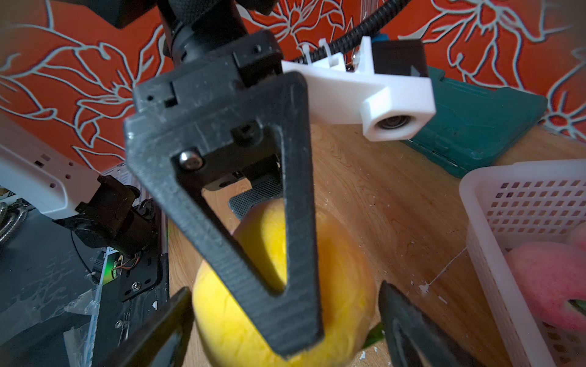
Prompt: how far left-right is the basket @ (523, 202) relative to the hand
Response: Right: 28.3 centimetres.

Prompt: How far forward, along the gripper's axis, is the basket from the tips of the jaws?
Response: Around 14.8 centimetres.

